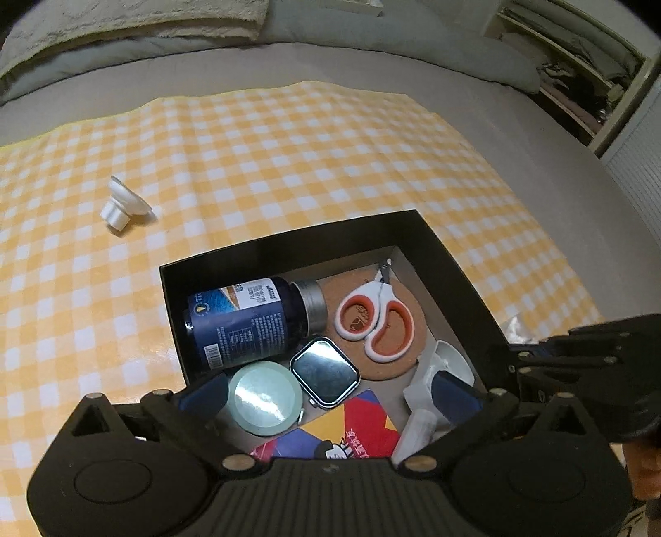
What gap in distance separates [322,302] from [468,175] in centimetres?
38.3

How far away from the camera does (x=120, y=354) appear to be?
19.0cm

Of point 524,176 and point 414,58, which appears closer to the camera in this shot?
point 524,176

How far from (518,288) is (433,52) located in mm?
972

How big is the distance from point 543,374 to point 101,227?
37.8cm

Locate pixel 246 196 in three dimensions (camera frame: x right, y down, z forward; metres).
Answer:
(-0.087, -0.110, 0.301)

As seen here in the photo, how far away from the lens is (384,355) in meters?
0.223

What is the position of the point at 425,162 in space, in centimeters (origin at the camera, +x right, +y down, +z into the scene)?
(14.2, -20.6, 40.8)

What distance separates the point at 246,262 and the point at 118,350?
0.121m

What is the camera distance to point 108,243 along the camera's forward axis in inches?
9.20

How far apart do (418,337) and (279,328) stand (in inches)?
4.79

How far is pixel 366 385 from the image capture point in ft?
0.734

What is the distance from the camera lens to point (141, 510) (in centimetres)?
3.9

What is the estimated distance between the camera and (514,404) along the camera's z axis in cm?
8.0

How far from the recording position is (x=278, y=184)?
0.318 metres

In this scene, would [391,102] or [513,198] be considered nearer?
[513,198]

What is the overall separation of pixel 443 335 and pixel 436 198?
0.206 metres

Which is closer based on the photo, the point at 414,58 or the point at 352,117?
the point at 352,117

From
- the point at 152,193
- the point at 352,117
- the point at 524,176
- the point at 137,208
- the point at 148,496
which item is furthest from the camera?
the point at 524,176

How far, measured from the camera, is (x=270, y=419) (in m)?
0.184

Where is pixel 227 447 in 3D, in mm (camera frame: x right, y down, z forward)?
(-25, 36, 67)

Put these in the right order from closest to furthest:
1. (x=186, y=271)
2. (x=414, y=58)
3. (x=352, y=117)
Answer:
(x=186, y=271) < (x=352, y=117) < (x=414, y=58)

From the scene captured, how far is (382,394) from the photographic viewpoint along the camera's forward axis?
22.3cm
